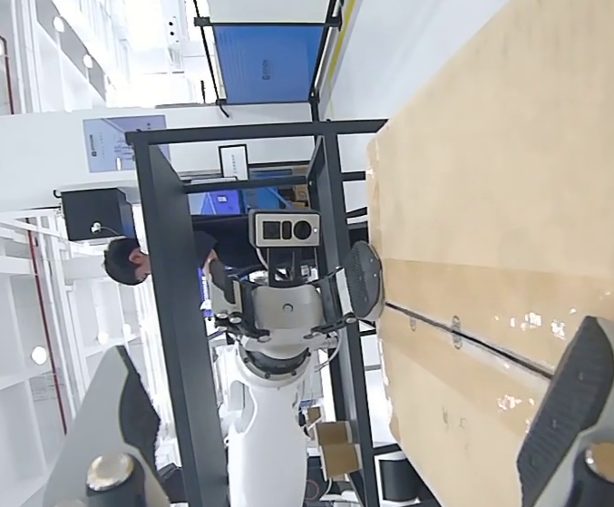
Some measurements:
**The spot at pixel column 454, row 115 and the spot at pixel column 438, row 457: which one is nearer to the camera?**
The spot at pixel column 454, row 115

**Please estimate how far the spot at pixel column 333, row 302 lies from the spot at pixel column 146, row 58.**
217.0 inches

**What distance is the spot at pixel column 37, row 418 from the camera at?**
179.5 inches

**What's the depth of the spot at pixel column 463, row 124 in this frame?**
7.0 inches

